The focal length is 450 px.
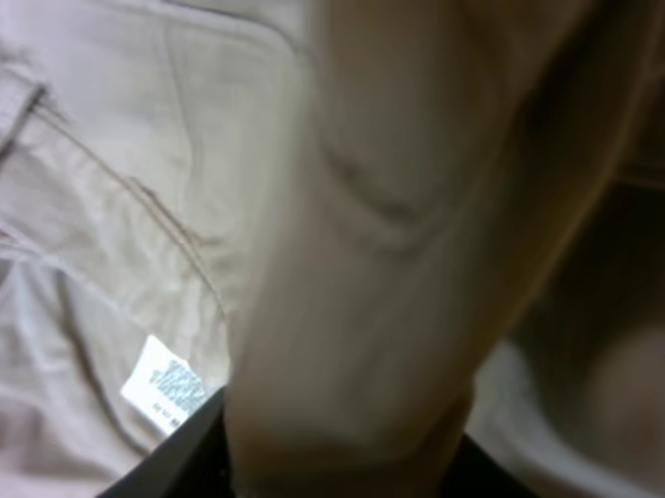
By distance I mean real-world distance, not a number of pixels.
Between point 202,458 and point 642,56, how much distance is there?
0.105 m

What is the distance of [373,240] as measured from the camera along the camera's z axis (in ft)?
0.338

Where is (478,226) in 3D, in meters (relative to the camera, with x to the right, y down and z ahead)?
(0.031, -0.005, 0.098)

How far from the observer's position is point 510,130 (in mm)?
95

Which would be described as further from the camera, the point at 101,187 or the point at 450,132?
the point at 101,187

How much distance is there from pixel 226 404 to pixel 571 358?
7.7cm

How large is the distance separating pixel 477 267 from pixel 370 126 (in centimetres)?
3.9

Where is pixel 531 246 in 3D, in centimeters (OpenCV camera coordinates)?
(4.2, 0.0, 9.7)

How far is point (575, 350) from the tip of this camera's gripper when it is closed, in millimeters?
60

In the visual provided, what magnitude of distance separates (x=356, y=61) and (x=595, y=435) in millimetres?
102

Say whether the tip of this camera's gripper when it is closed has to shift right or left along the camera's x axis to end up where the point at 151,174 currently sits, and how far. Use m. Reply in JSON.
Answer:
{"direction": "left", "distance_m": 0.050}

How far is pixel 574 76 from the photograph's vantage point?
9.1 cm

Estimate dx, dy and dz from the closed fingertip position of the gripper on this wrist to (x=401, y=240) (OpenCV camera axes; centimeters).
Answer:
(1.8, -3.6, 0.6)

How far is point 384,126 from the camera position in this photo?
0.100 meters

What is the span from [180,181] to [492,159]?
0.273ft

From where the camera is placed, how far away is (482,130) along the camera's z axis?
0.314ft

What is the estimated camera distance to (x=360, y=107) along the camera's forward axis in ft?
0.333

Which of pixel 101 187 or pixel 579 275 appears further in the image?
pixel 101 187

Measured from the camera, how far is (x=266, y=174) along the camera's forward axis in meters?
0.116

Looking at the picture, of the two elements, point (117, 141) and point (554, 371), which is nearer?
point (554, 371)

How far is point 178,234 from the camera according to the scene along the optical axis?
0.129 m

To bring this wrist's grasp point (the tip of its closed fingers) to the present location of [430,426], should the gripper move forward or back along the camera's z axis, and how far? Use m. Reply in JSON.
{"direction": "back", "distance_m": 0.020}

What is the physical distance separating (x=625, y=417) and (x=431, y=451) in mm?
61

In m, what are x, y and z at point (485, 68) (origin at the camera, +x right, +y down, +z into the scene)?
(0.032, -0.038, 0.094)

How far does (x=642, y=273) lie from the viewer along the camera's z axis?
0.096 meters
